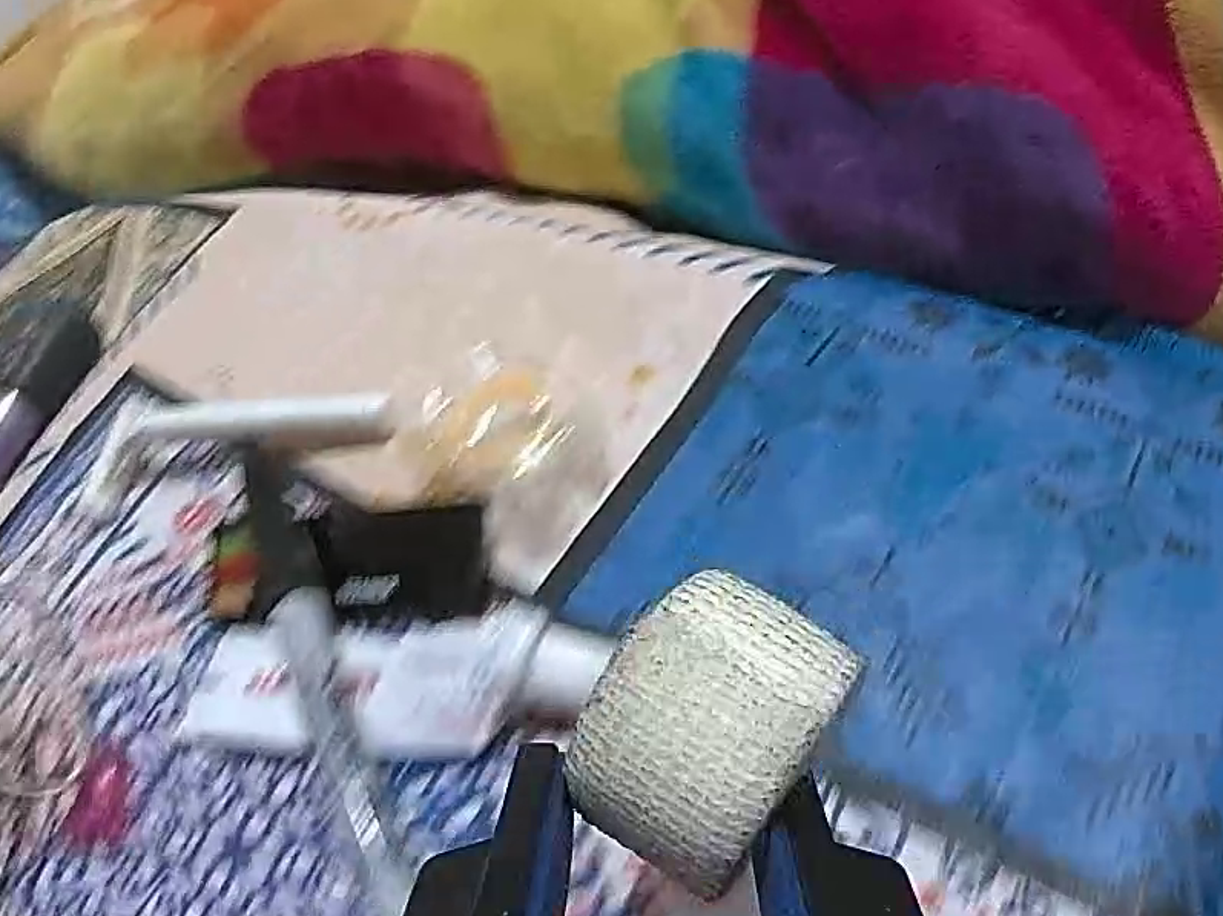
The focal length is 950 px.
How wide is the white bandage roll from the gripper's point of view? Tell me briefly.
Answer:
Roughly 1.0 inches.
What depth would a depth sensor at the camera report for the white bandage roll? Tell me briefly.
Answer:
4.0 inches, roughly.
